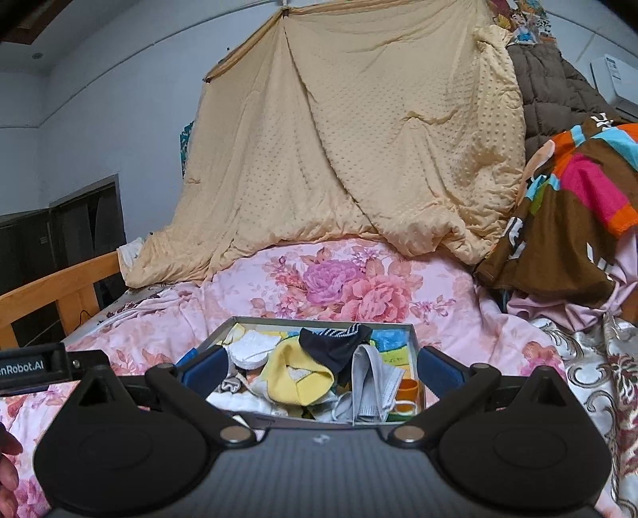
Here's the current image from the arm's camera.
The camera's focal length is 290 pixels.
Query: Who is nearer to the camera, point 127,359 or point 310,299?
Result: Point 127,359.
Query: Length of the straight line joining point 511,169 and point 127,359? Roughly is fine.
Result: 85 cm.
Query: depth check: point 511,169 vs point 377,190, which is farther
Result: Point 377,190.
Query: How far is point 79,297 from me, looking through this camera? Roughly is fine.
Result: 53 cm.
